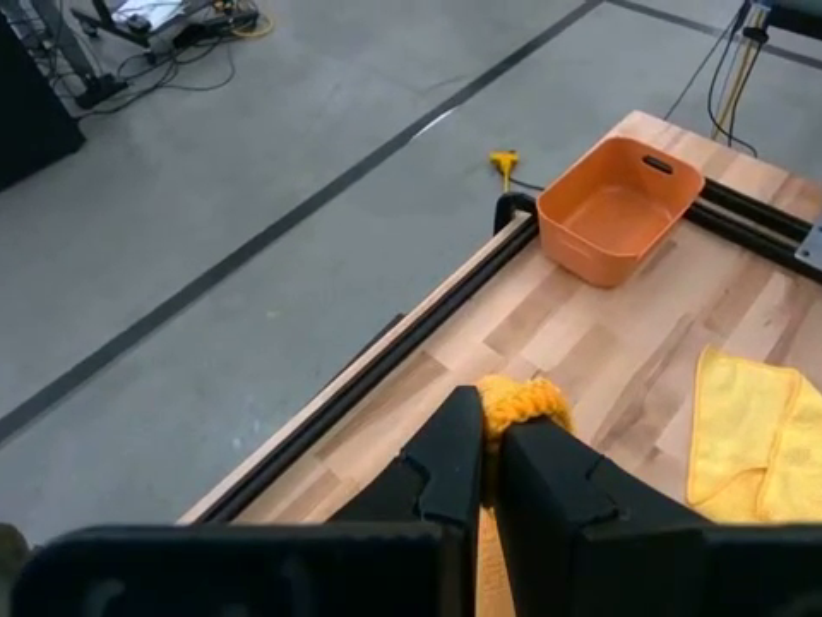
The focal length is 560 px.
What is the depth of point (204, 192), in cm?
212.5
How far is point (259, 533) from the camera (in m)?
0.04
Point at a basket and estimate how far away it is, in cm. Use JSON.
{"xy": [617, 206], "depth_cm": 78.1}
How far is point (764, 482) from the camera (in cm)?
54.2
